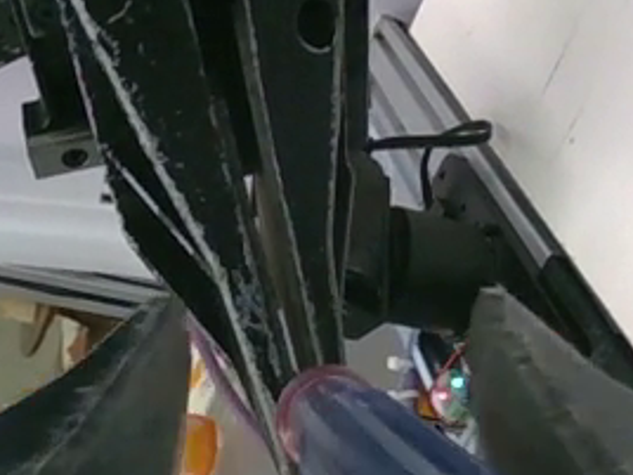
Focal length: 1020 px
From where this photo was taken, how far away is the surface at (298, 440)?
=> Around 13.3 cm
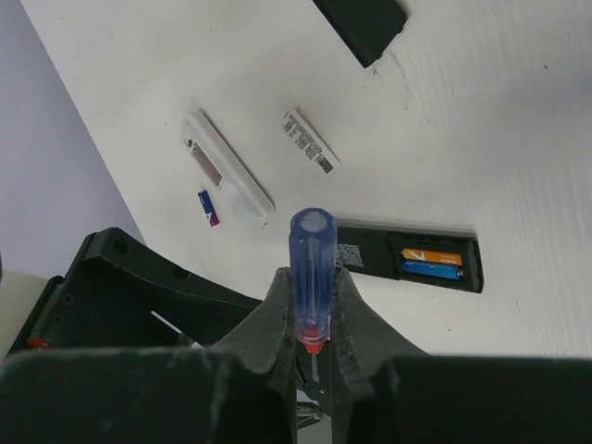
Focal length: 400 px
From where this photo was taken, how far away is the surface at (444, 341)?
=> Around 30.0 cm
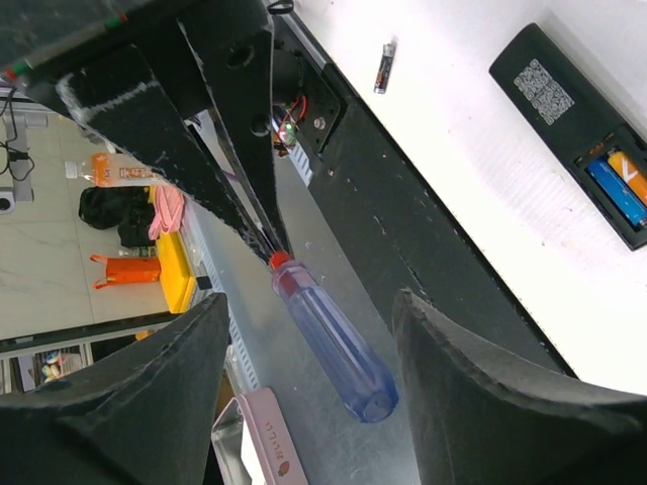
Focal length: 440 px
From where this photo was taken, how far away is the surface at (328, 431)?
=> Around 54.6 cm
